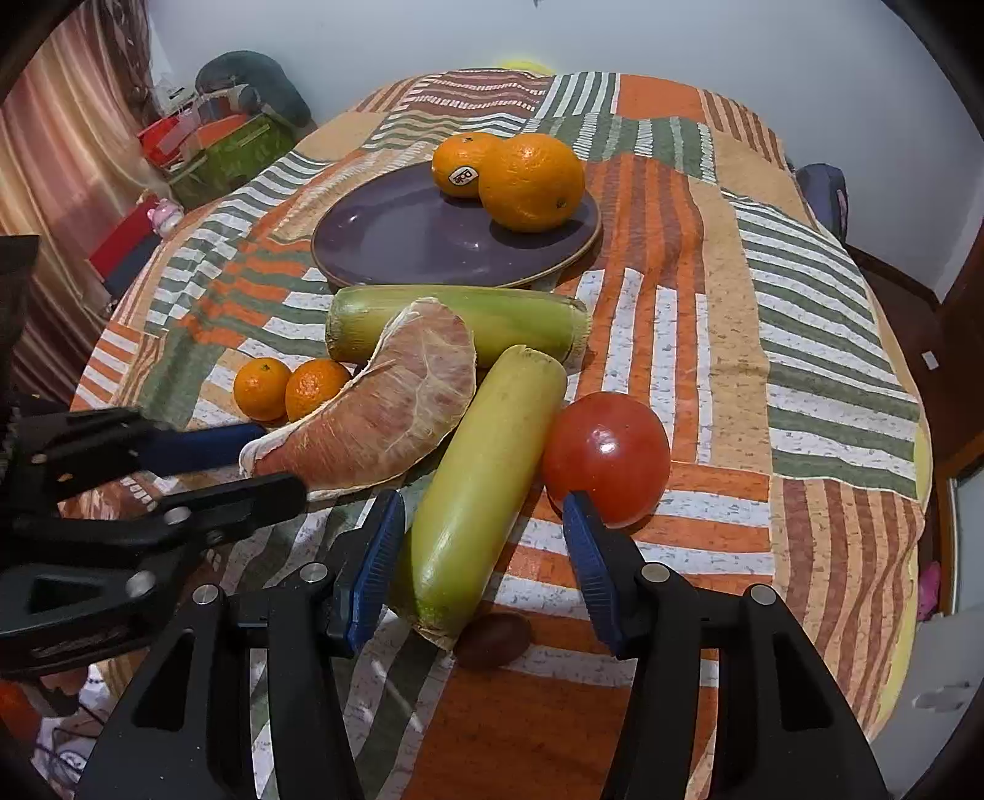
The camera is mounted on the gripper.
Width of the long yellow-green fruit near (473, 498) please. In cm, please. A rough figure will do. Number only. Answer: 3
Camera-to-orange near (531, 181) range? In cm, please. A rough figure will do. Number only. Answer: 18
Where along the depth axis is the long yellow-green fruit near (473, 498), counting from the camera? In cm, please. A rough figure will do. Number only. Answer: 12
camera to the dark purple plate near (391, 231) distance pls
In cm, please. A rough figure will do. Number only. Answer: 24
